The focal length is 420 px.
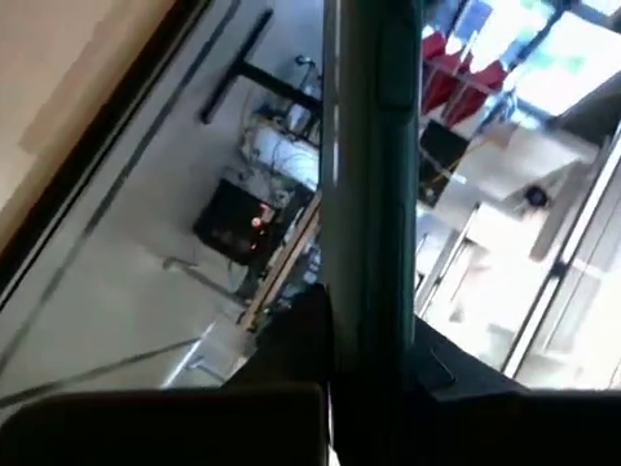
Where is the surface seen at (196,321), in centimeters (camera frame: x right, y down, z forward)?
(-97.4, 75.5, 357.7)

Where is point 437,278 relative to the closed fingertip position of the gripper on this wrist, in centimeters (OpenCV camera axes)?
(112.0, 39.0, 360.3)

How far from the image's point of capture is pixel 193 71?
2.02m

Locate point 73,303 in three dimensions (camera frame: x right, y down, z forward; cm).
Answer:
(-117.2, 34.9, 206.7)

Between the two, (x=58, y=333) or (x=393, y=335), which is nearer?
(x=393, y=335)

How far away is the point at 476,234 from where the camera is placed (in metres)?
3.61

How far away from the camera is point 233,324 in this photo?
358.4 centimetres

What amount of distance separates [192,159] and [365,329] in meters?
2.56

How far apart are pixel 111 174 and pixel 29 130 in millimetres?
1664

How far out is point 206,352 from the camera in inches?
143.71

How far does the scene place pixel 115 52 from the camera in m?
0.35

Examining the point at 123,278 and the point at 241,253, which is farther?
the point at 241,253

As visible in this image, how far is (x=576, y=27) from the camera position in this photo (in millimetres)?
3163

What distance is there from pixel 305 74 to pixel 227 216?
1.24 metres

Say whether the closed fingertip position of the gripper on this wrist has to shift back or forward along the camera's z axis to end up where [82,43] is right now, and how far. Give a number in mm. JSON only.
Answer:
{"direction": "forward", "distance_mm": 209}

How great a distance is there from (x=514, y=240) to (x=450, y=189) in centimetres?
67.9

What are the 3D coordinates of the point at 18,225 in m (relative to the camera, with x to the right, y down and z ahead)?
(-0.249, -0.006, 0.356)

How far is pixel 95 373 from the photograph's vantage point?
271.7 centimetres

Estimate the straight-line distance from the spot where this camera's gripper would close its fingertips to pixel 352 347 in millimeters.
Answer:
43

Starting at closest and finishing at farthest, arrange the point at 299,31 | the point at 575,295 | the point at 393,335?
the point at 393,335 < the point at 299,31 < the point at 575,295

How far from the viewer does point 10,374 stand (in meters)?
1.89

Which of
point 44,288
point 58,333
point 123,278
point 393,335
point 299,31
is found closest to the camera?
point 393,335

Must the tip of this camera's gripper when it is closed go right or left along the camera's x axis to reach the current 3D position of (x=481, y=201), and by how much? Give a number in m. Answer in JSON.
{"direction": "right", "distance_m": 1.461}

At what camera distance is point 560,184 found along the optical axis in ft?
11.20

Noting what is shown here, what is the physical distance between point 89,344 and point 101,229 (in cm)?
90.3

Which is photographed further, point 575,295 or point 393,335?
point 575,295

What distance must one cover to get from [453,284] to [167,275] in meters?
2.38
